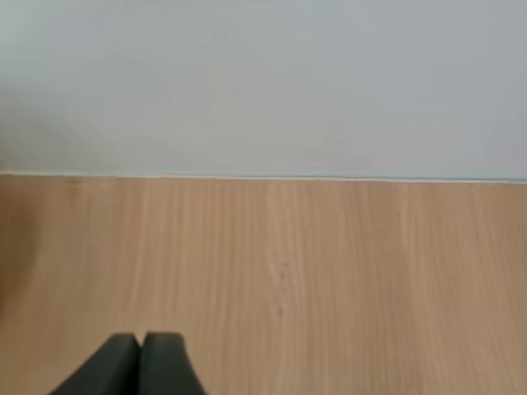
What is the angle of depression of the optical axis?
52 degrees
